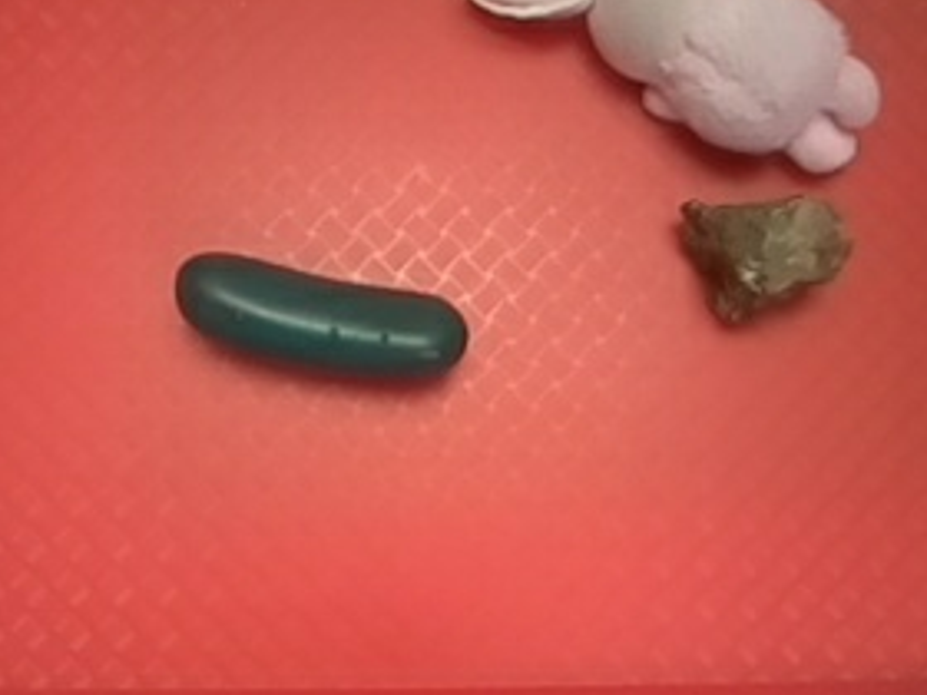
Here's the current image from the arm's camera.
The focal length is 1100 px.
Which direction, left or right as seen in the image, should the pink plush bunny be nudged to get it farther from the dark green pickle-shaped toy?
right

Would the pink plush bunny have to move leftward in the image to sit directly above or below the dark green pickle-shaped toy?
yes

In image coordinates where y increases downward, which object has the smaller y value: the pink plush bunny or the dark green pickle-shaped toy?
the pink plush bunny

